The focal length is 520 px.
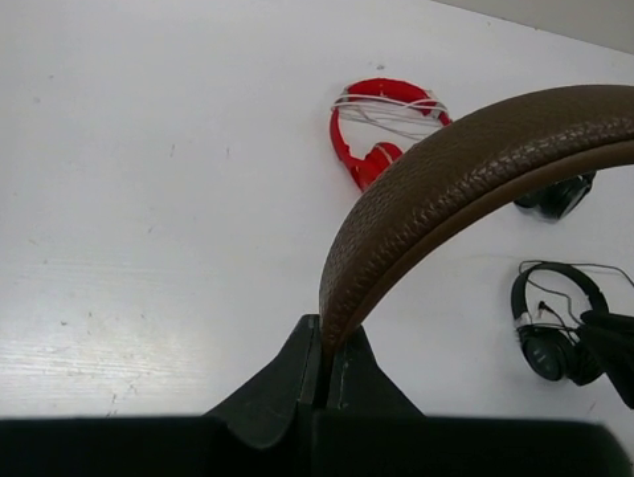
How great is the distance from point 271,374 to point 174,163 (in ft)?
1.850

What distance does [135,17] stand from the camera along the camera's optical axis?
0.679 meters

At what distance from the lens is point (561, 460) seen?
0.101ft

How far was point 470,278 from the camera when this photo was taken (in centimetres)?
68.3

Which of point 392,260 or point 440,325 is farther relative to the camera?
point 440,325

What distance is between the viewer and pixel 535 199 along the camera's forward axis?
2.328ft

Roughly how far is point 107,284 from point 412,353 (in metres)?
0.357

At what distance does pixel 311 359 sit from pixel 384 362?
0.527 metres

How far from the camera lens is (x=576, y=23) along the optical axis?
33.66 inches

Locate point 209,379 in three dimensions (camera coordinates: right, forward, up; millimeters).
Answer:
(-115, 561, -152)

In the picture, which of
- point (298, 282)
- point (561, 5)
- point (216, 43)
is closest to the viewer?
point (298, 282)

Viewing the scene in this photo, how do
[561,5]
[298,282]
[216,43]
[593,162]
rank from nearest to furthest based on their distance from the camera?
[593,162] → [298,282] → [216,43] → [561,5]

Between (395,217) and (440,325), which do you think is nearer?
(395,217)

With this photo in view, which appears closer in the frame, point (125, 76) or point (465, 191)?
point (465, 191)

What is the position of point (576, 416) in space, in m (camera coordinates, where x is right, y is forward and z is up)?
(0.348, 0.658, -0.238)

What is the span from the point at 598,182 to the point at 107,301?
28.63 inches

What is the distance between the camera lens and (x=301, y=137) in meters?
0.685

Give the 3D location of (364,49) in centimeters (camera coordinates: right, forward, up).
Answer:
(6.9, 75.8, 27.0)

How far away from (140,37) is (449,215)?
66.3 cm

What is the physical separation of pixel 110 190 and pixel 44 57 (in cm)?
17.7

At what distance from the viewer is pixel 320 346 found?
119 millimetres

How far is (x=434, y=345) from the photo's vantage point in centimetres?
63.9

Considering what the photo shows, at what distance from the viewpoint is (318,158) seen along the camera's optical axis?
26.85 inches
